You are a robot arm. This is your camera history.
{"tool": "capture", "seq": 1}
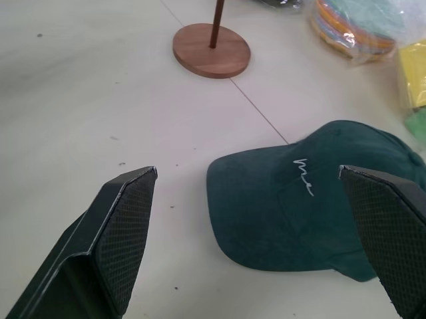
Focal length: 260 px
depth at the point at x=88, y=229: 2.5 inches
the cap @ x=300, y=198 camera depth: 10.4 inches
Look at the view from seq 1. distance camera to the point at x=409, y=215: 2.6 inches
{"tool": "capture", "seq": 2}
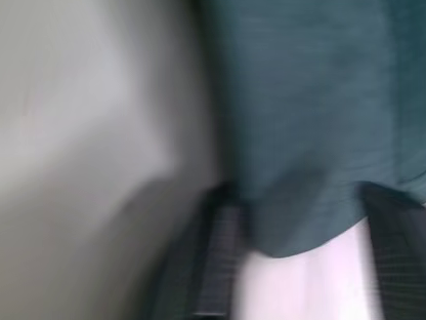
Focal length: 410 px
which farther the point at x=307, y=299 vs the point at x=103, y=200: the point at x=307, y=299
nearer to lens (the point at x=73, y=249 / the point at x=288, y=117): the point at x=73, y=249
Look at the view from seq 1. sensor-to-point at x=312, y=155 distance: 10.6 inches
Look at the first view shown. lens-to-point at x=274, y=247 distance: 10.8 inches
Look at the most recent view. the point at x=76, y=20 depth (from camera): 2.8 inches
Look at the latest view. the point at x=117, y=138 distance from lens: 3.0 inches
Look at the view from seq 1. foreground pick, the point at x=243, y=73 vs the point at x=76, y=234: the point at x=76, y=234
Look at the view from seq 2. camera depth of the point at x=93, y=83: 2.9 inches
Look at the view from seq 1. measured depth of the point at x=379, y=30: 18.1 inches
